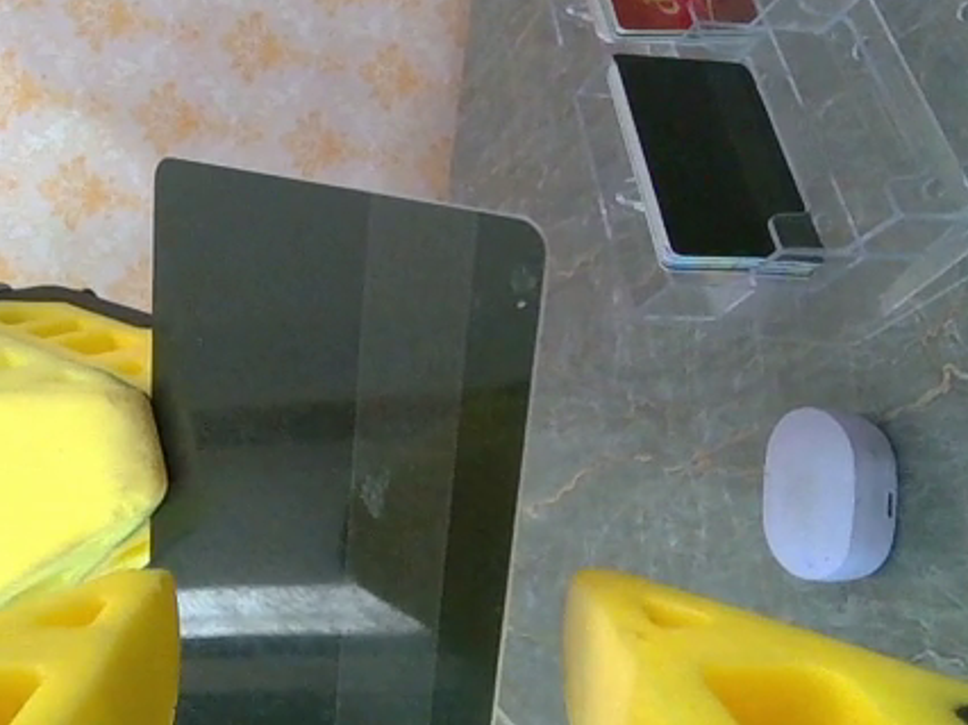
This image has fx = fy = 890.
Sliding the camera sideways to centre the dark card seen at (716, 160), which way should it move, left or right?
right
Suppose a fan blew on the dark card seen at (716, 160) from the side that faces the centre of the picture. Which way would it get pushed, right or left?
right
